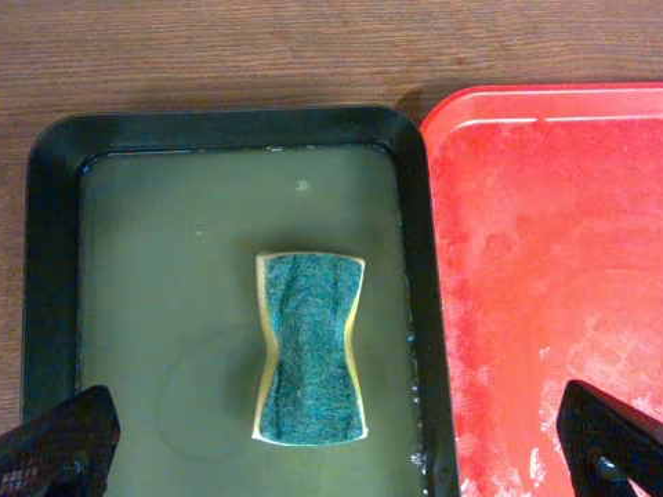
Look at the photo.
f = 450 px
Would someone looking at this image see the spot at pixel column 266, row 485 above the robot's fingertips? No.
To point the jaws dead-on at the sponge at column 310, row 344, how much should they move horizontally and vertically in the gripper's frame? You'd move 14 mm left and 65 mm down.
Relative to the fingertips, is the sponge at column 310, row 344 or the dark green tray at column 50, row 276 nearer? Pretty sure it's the sponge.
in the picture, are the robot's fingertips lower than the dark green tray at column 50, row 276 Yes.
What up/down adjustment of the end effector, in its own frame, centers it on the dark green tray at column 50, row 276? It's 32 mm down in the gripper's frame.
